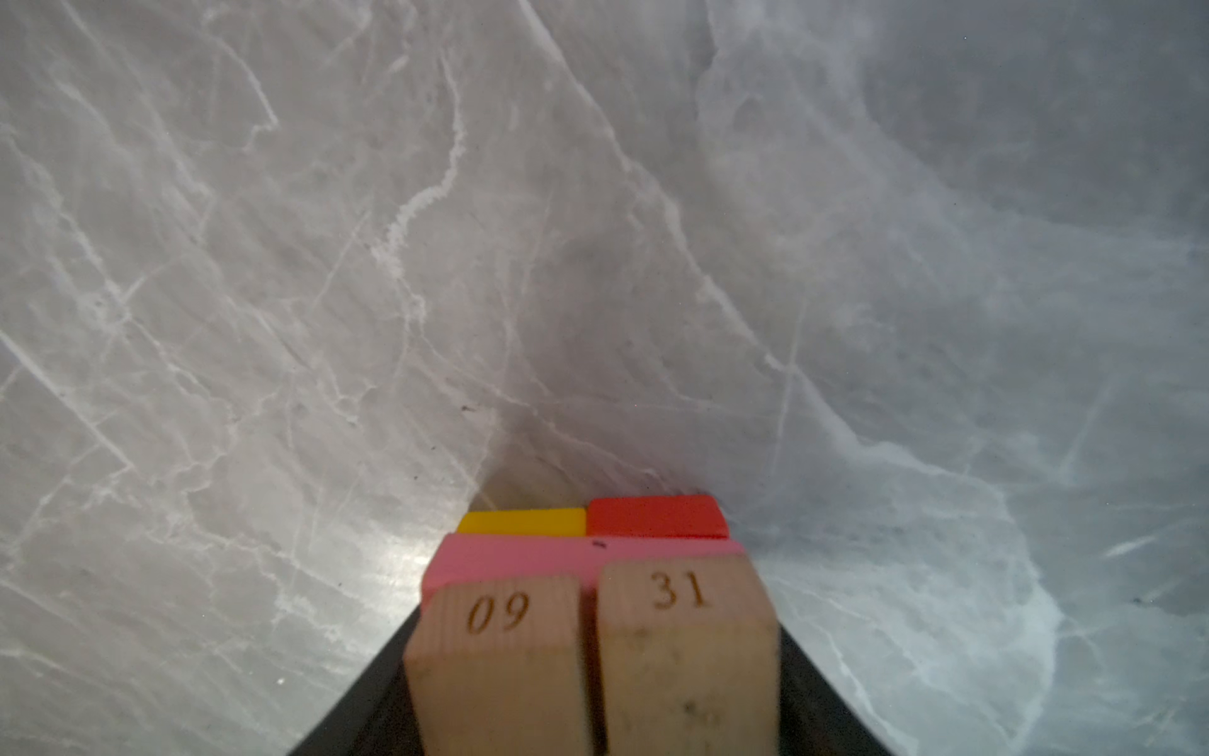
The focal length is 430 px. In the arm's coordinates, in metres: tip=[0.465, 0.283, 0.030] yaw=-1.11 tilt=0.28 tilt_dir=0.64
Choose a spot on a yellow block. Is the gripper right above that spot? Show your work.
Yellow block: pixel (523, 521)
Going straight down, the gripper lands at: (589, 570)
Offset right in the picture ~ -0.014 m
Offset up in the picture ~ 0.018 m
Picture right, in the arm's axes = (cos(yaw), sin(yaw)) = (cos(-1.11), sin(-1.11)) = (0.445, -0.896)
Picture up, in the arm's axes = (-sin(yaw), cos(yaw)) = (0.896, 0.445)
Move = offset right * picture right + offset up * picture up = -0.014 * (0.445, -0.896) + 0.018 * (0.896, 0.445) = (0.010, 0.021) m
Goal = tip + move = (0.465, 0.283) + (0.010, 0.021) = (0.475, 0.304) m
Length of the move = sqrt(0.010**2 + 0.021**2) = 0.023 m
Lined up (within 0.02 m)? 0.023 >= 0.02, so no
